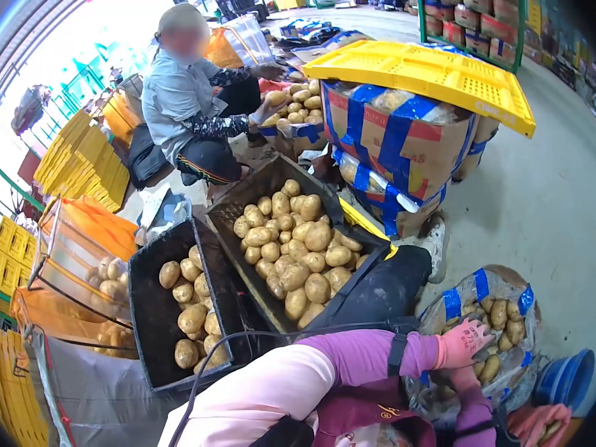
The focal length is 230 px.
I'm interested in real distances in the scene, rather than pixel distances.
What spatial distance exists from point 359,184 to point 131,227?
42.59 inches

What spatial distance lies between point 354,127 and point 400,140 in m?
0.131

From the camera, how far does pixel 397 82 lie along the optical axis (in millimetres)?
406

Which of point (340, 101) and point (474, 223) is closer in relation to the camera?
point (340, 101)

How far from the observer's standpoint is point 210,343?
571 mm

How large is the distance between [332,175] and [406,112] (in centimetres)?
59.4

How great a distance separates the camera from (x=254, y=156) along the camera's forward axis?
4.216 feet

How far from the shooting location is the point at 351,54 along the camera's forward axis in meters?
0.539

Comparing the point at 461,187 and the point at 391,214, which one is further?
the point at 461,187

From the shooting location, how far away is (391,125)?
431 mm

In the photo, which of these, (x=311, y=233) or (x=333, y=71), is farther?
(x=311, y=233)

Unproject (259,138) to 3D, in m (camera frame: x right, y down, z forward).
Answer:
(-0.230, -0.514, 1.302)

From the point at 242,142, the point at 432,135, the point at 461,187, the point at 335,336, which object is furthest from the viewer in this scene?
the point at 242,142

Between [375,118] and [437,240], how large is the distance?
1.623 ft

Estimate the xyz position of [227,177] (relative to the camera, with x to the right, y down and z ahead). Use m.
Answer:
(-0.255, -0.168, 0.795)

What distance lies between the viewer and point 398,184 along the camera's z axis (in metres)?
0.587

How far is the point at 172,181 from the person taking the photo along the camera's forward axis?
141.1 cm

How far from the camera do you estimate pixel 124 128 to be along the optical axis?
4.963 feet

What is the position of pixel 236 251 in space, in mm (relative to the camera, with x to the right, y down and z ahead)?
(-229, 104, 828)

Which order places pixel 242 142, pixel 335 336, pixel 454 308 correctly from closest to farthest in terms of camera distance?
pixel 335 336 < pixel 454 308 < pixel 242 142

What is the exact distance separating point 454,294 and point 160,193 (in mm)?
1220

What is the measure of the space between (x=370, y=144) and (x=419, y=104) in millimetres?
172

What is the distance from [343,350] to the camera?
32.1 centimetres
